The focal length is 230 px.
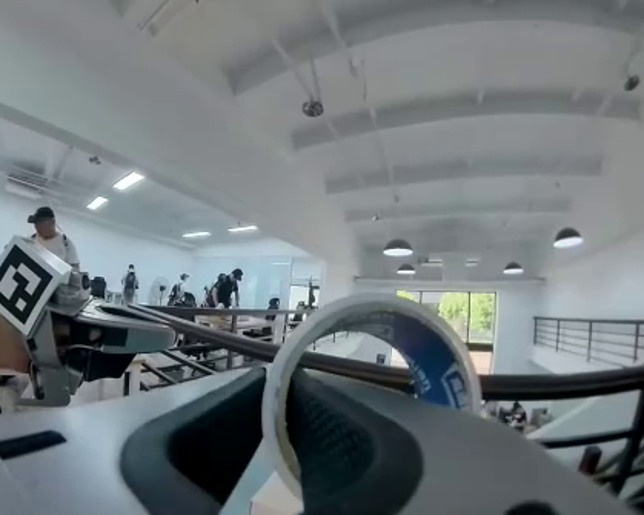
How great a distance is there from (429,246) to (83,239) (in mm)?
9440

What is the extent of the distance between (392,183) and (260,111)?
104.10 inches

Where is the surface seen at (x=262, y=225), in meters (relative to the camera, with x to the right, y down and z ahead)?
(-0.834, -0.460, 3.173)

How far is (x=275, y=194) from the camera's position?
338.2 cm

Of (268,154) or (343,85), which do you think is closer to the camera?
(343,85)

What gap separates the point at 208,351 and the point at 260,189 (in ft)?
7.529

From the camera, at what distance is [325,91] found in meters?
2.529

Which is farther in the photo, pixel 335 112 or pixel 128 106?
pixel 335 112

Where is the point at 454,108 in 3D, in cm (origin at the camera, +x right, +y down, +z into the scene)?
(175.3, -186.9, 257.7)

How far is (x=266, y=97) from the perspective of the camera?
2574 mm

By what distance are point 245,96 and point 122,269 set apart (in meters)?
6.088

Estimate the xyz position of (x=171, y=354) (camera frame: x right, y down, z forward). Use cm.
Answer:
(-91.9, 61.7, 119.1)

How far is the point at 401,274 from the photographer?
663.9 centimetres

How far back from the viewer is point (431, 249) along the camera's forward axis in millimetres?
6125

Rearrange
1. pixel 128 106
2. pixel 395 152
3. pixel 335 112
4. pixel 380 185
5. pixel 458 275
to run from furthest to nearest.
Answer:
1. pixel 458 275
2. pixel 380 185
3. pixel 395 152
4. pixel 335 112
5. pixel 128 106

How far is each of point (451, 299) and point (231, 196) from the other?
5.942m

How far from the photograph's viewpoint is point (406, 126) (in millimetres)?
2951

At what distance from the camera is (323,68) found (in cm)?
218.2

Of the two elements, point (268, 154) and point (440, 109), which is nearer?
point (440, 109)

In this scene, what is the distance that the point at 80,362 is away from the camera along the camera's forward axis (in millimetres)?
152

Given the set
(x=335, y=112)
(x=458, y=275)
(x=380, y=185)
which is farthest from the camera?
(x=458, y=275)

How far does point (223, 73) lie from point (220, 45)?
379 millimetres

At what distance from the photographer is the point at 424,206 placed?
5224 millimetres
